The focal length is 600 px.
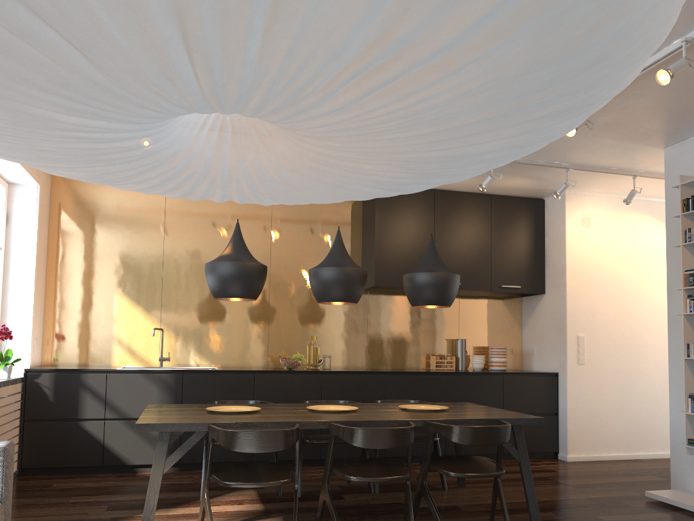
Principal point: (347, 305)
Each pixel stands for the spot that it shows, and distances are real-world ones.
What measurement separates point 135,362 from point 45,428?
109 cm

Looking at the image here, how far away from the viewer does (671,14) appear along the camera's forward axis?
0.85 metres

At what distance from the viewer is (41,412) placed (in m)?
4.98

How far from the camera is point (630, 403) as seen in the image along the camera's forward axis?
629cm

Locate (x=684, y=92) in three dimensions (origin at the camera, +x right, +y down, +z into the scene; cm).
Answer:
(218, -138, 387)

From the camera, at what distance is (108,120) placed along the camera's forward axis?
0.93 metres

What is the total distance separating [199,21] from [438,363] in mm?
6043

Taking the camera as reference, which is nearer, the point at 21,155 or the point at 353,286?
the point at 21,155

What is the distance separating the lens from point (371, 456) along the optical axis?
224 inches

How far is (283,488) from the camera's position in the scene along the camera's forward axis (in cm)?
470

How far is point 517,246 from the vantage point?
649 cm

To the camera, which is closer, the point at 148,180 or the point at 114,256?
the point at 148,180

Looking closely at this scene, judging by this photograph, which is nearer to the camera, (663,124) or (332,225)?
(663,124)

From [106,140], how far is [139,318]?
16.9 ft

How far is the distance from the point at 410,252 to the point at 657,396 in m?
3.06

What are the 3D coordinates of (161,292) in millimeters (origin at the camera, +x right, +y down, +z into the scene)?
(-1845, -128, 5966)

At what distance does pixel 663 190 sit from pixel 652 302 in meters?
1.18

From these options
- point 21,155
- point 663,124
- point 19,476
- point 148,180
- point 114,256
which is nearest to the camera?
point 21,155

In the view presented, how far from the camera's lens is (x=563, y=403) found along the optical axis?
616cm

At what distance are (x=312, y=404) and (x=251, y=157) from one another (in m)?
3.45

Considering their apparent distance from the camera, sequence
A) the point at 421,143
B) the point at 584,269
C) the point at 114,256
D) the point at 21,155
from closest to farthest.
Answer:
the point at 421,143 < the point at 21,155 < the point at 114,256 < the point at 584,269

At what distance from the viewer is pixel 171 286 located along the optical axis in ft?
19.7

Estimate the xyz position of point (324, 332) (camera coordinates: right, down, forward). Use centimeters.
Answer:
(-23, 29, 636)
